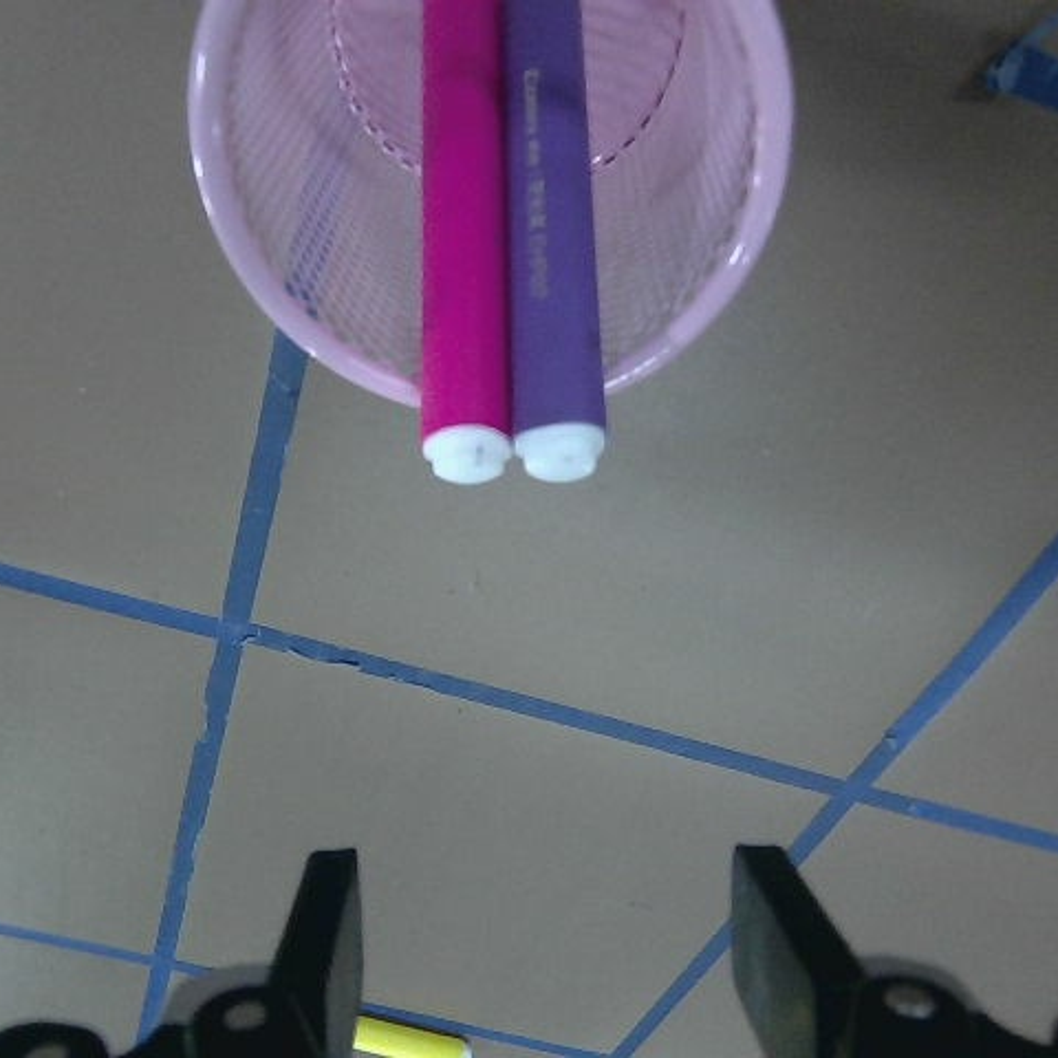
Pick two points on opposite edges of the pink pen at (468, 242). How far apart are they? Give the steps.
Physical span ≈ 1.3 cm
Edge pixels: (424, 242), (505, 242)
Span in the image = 505 - 424 = 81 px
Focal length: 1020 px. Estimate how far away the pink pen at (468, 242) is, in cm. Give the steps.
Depth = focal length × physical span / span in the image = 1020 × 1.3 / 81 = 16.4 cm
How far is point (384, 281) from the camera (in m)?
0.198
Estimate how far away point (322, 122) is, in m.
0.206
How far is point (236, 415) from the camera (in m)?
0.300
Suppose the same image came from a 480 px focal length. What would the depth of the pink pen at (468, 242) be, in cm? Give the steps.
Depth = focal length × physical span / span in the image = 480 × 1.3 / 81 = 7.7 cm
